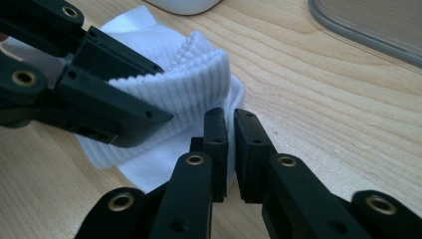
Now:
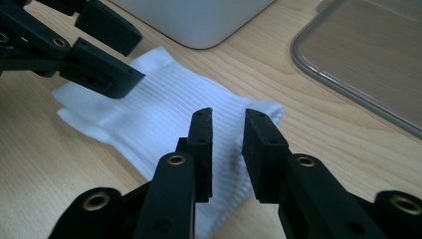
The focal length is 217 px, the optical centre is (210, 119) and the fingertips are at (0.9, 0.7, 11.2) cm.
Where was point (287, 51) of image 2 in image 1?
[304, 4]
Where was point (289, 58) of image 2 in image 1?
[307, 13]
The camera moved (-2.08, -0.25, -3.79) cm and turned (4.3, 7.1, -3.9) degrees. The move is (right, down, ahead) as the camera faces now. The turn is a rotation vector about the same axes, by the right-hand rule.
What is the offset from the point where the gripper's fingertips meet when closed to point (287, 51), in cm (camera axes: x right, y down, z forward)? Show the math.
Same point in image 1: (304, 4)
Lens distortion: small
Corrected for the turn = (304, 4) rotated by (-4.3, -7.1, 3.9) degrees = (277, 34)
Disparity in y = 34 - 51 = -17 px
Pixels from centre = 34 - 119 = -85 px
Depth = (focal length * move down - pixels from centre * move ahead) / disparity = (217 * (-0.25) - (-85) * (-3.79)) / (-17) = (-54.25 - 322.15) / (-17) = -376.4 / (-17) = 22.1 cm
Right of the camera = (x - centre x) * depth / focal length = (287 - 210) * 22.1 / 217 = 7.8 cm
Down from the camera = (y - centre y) * depth / focal length = (51 - 119) * 22.1 / 217 = -6.9 cm
From the fingertips = (right, down, depth) - fingertips = (7.8, -6.9, 22.1) - (0.9, 0.7, 11.2) = (6.9, -7.6, 10.9) cm
Between the fingers? no
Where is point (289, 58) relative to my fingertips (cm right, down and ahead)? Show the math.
Same point in image 1: (307, 13)
Lens distortion: small
Corrected for the turn = (307, 13) rotated by (-4.3, -7.1, 3.9) degrees = (280, 42)
Disparity in y = 42 - 58 = -16 px
Pixels from centre = 42 - 119 = -77 px
Depth = (focal length * move down - pixels from centre * move ahead) / disparity = (217 * (-0.25) - (-77) * (-3.79)) / (-16) = (-54.25 - 291.83) / (-16) = -346.08 / (-16) = 21.6 cm
Right of the camera = (x - centre x) * depth / focal length = (289 - 210) * 21.6 / 217 = 7.9 cm
Down from the camera = (y - centre y) * depth / focal length = (58 - 119) * 21.6 / 217 = -6.1 cm
From the fingertips = (right, down, depth) - fingertips = (7.9, -6.1, 21.6) - (0.9, 0.7, 11.2) = (7.0, -6.8, 10.4) cm
Between the fingers? no
